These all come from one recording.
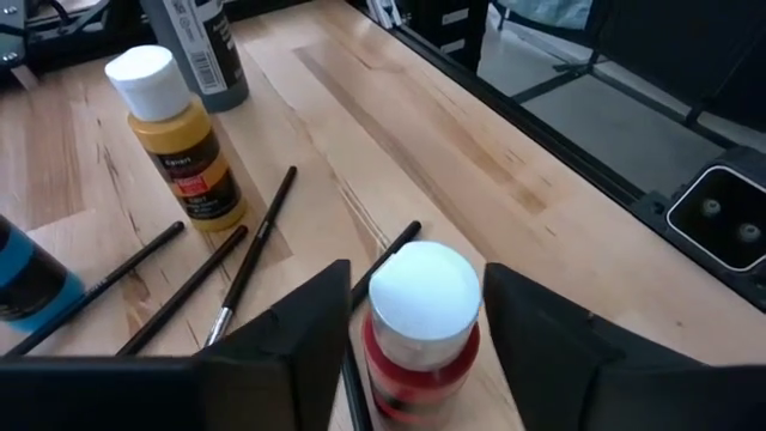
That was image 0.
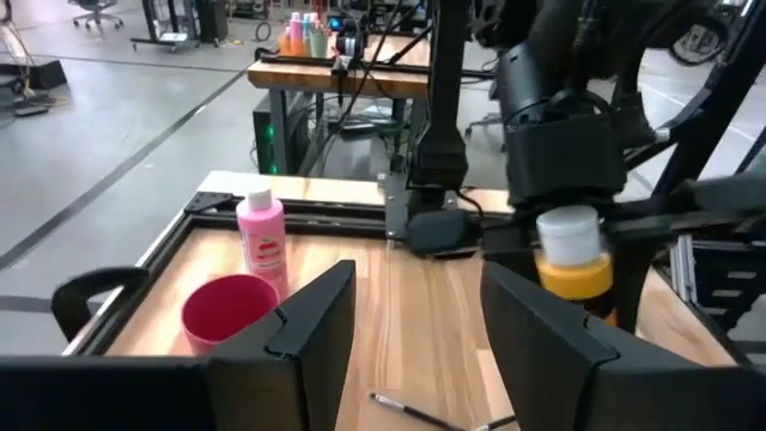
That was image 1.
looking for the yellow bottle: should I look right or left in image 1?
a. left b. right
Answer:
b.
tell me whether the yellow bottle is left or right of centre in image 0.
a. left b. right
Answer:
a.
